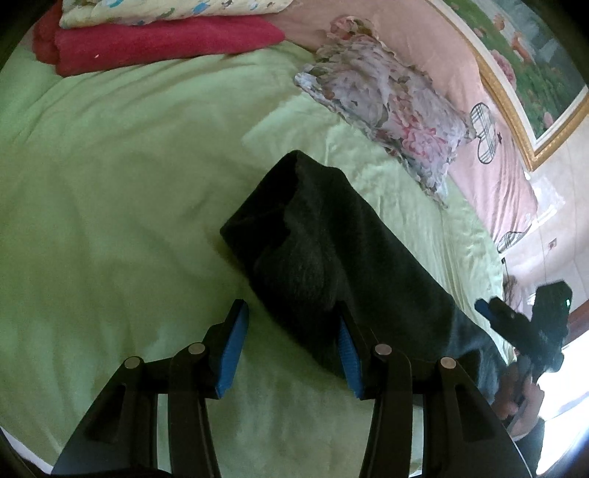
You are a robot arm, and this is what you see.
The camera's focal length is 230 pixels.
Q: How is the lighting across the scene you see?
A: The bed is softly and rather dimly lit, while the lower right edge is very bright.
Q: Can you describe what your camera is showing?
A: A dark, crumpled piece of fabric lies on a light green bed sheet in front of black gripper fingers with blue tips, with pillows, folded cloths and a framed picture beyond, and a hand and another black gripper at the right.
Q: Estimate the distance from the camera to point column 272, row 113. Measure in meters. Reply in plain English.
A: The estimated depth of point column 272, row 113 from the camera is 0.230 m.
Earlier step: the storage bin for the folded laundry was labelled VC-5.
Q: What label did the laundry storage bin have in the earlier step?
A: VC-5
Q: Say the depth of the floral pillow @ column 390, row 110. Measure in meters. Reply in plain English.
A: From the lens, the floral pillow @ column 390, row 110 is about 0.371 m away.
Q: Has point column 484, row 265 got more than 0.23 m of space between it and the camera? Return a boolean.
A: True
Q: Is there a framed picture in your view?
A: Yes, at the upper right.
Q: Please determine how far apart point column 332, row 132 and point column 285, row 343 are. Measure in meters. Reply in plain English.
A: The distance from point column 332, row 132 to point column 285, row 343 is 0.295 m.
